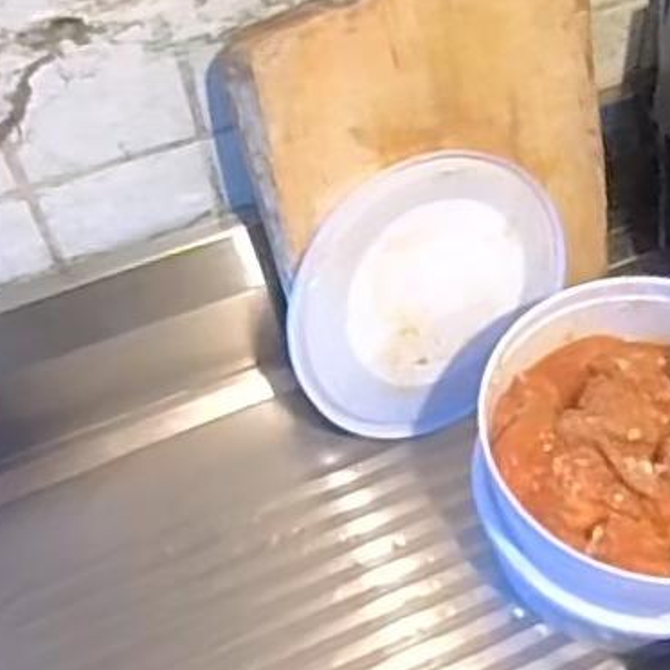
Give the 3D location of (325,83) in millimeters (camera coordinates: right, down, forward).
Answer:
(-5, -147, 603)

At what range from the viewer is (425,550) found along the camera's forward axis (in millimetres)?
722

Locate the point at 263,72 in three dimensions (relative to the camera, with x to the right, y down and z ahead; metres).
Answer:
(-0.040, -0.147, 0.582)

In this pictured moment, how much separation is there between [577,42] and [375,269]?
199 millimetres

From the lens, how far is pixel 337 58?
1.959 ft

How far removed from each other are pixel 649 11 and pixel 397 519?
0.407 m

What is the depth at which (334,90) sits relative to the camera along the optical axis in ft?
1.994

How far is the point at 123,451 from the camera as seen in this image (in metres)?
0.784

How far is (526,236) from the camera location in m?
0.715

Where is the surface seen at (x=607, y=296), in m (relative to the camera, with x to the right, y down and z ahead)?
(0.181, -0.026, 0.674)

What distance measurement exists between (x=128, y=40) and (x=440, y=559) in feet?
1.291

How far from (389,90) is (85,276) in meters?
0.262

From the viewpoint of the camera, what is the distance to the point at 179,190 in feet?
2.308

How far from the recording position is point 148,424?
0.782 meters

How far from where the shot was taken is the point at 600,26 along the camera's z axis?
738 millimetres

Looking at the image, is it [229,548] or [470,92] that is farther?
[229,548]

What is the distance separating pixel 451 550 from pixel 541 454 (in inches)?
5.08

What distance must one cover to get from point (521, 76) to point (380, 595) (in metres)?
0.358

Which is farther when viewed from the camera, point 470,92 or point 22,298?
point 22,298

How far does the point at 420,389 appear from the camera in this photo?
0.739 meters
